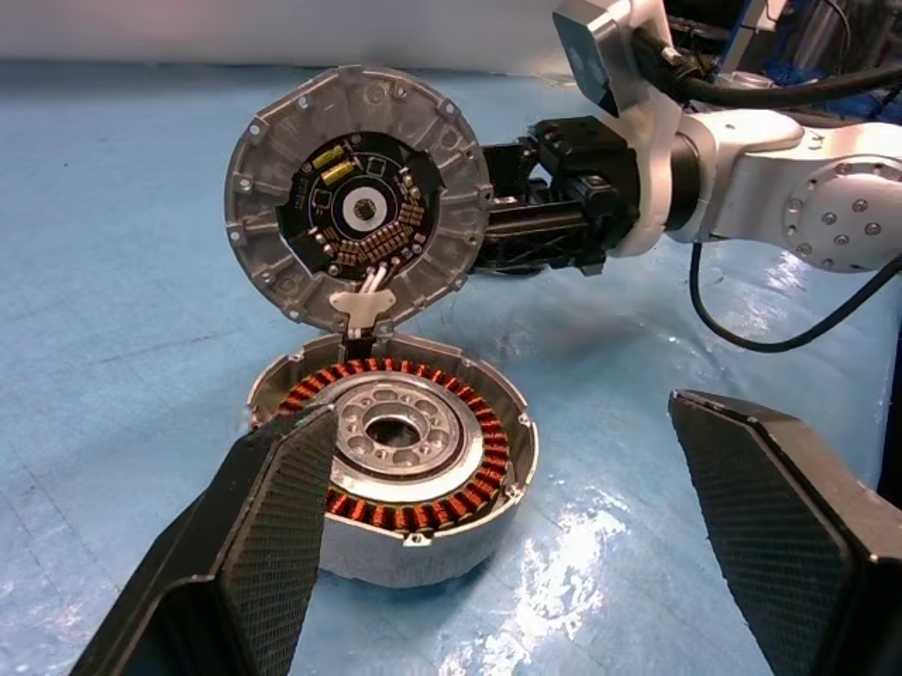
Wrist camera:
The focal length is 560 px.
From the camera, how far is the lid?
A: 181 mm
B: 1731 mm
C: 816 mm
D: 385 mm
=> A
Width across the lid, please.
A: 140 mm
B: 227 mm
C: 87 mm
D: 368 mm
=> C
